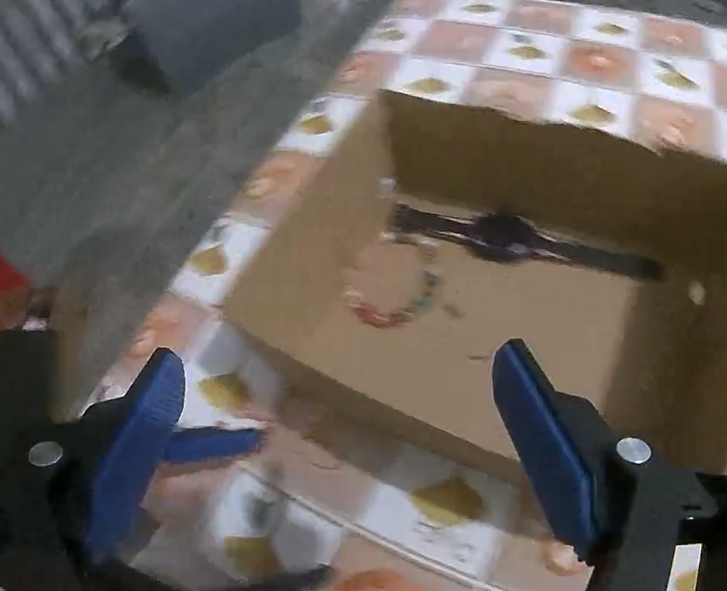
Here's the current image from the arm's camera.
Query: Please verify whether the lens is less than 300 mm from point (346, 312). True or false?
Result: false
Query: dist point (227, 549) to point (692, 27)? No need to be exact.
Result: ~784 mm
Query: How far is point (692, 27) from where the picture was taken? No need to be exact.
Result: ~490 mm
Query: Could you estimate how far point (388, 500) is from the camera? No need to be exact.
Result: ~320 mm
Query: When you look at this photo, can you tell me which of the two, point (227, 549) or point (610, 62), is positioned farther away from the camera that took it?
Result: point (610, 62)
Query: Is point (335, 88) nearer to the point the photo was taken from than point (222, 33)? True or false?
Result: true
